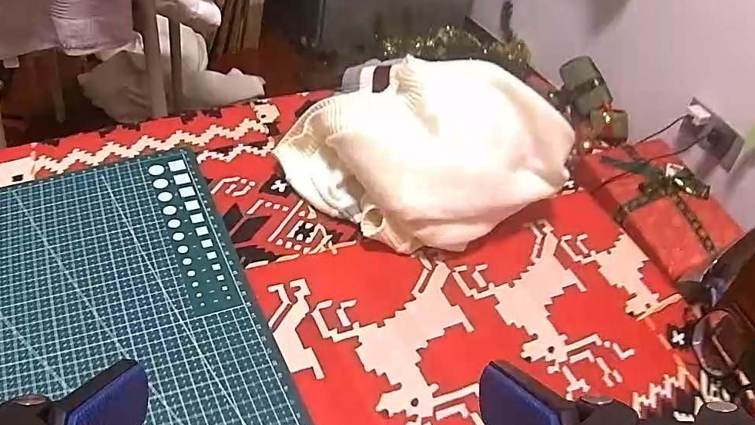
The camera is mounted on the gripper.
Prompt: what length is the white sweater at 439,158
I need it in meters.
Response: 0.190 meters

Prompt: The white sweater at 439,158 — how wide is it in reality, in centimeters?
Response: 13.5 centimeters

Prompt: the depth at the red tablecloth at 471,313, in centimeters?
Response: 40.0 centimeters

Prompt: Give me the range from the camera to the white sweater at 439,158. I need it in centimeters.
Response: 40.8 centimeters

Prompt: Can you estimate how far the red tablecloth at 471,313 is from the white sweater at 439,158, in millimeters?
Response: 114 millimeters

